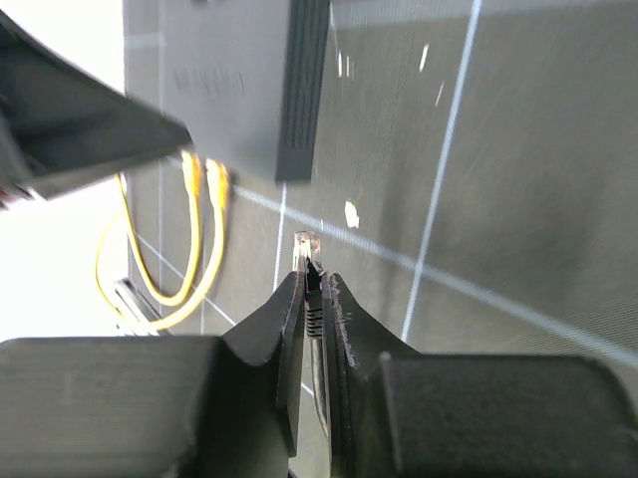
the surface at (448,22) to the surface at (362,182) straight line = 7.7 centimetres
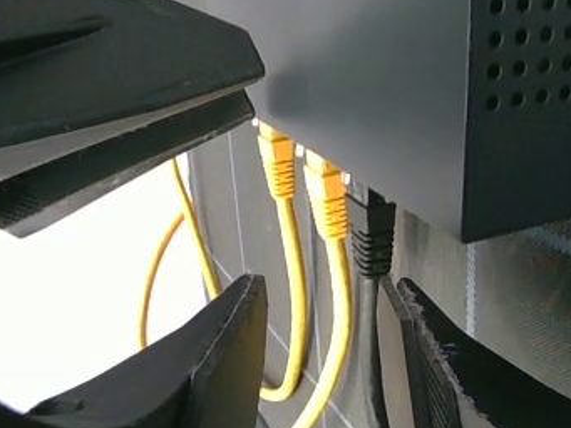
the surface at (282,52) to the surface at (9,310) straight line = 38.8 centimetres
